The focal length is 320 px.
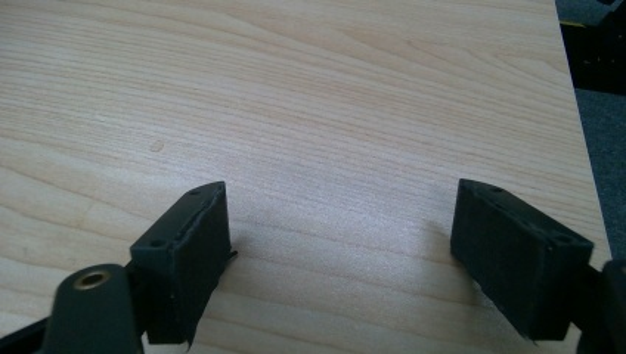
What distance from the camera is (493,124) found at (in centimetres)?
12.8

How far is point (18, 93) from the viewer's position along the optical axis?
0.454ft

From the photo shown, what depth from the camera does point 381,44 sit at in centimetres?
15.2

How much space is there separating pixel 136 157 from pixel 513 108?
15.2 cm

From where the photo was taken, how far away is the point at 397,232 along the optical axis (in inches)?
4.18

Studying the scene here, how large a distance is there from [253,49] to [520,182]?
126 mm

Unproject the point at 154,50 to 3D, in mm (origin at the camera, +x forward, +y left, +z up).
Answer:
(152, 75, 60)

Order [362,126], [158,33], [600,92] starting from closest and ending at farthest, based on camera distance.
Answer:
[362,126], [158,33], [600,92]

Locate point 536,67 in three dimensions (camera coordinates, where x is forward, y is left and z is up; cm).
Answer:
(14.4, -10.2, 5.0)

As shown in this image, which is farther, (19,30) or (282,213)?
(19,30)

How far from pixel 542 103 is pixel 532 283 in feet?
0.340

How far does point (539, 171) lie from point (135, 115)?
0.522 feet

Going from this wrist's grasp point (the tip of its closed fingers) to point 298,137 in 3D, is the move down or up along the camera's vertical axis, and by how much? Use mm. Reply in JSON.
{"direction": "up", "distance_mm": 22}

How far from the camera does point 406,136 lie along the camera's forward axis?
12.6 cm

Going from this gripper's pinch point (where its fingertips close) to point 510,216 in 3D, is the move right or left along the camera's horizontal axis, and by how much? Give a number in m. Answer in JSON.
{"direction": "right", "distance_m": 0.033}

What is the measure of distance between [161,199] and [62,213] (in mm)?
34

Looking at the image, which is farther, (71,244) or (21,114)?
(21,114)

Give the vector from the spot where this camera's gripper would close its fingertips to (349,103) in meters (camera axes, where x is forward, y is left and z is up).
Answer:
(0.022, -0.006, 0.037)

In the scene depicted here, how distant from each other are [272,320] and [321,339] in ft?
0.049

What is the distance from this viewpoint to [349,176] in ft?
0.384

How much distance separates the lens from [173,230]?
0.214 feet

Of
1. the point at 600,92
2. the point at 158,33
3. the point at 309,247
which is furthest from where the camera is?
the point at 600,92

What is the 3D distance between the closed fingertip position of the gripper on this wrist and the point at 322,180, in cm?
0.8

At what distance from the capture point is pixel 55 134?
127 millimetres

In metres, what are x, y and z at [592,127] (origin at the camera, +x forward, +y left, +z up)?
(0.960, -0.845, 0.149)

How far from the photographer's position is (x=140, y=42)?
155mm

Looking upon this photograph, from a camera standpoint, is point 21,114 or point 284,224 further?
point 21,114
